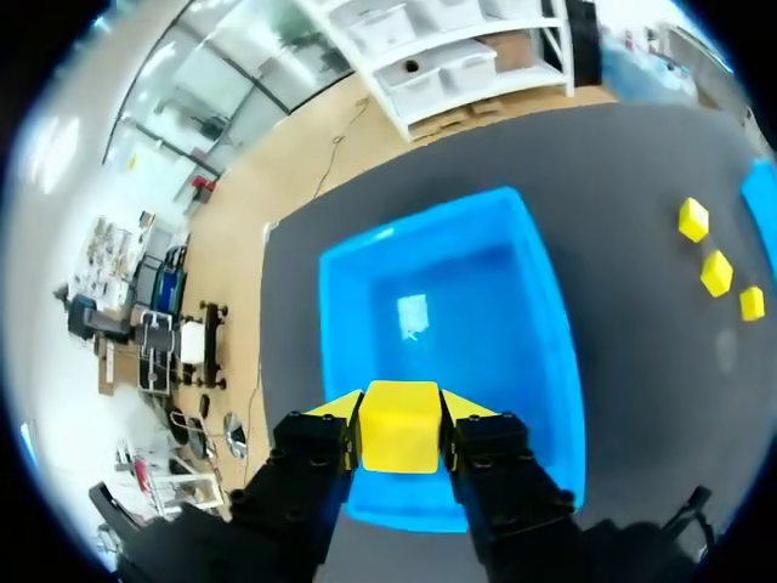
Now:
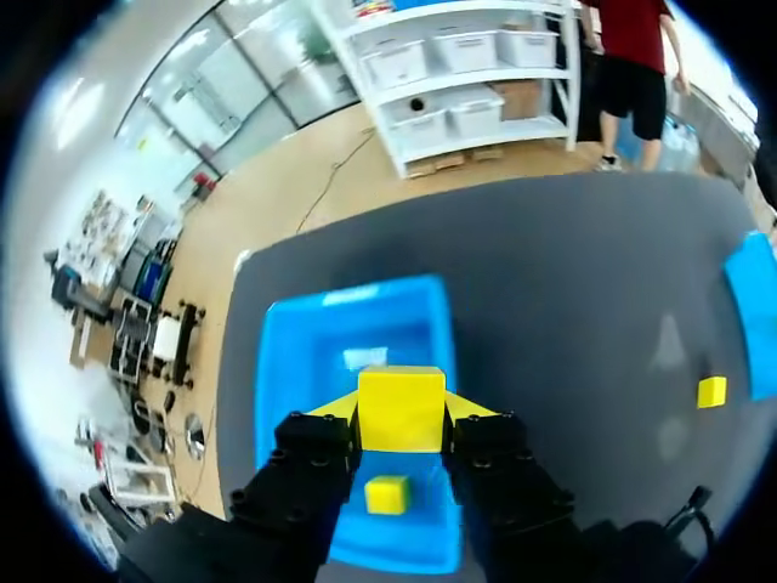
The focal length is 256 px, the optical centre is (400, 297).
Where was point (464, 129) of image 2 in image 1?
[461, 84]
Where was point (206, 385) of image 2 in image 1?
[240, 381]
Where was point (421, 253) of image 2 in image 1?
[470, 184]
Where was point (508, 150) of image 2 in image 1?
[507, 101]
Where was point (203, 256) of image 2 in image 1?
[216, 255]
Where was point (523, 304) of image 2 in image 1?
[581, 222]
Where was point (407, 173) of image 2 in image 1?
[411, 135]
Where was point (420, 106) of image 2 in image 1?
[414, 67]
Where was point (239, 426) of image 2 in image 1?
[293, 405]
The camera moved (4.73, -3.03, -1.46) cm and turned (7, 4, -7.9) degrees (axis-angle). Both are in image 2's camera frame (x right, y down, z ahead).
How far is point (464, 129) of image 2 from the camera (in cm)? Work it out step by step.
Match in image 1: (461, 84)
Lens distortion: too large to triangulate
Estimated depth: about 112.5 cm
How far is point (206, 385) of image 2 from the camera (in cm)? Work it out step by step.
Match in image 1: (240, 381)
Lens distortion: too large to triangulate
Estimated depth: about 128.9 cm
